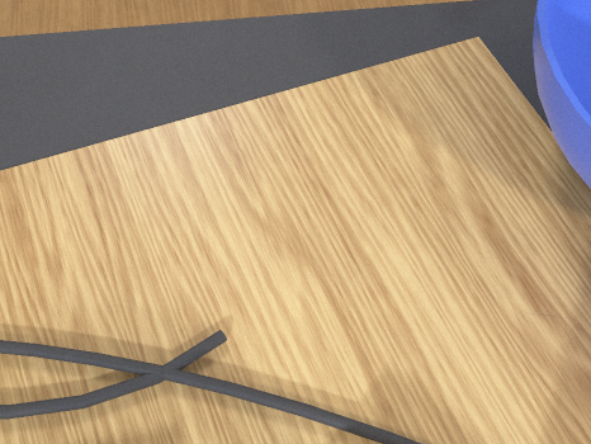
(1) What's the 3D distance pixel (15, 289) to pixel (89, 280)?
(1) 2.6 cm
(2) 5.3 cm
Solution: 1
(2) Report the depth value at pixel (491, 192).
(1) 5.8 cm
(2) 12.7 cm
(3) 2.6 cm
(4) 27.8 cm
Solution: 4
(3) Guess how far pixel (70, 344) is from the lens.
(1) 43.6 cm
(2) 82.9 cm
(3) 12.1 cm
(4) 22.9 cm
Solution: 4
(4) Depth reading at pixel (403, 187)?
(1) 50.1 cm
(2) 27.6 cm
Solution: 2
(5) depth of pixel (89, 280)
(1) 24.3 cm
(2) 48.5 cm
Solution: 1
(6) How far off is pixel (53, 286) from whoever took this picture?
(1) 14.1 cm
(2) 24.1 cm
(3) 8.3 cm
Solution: 2
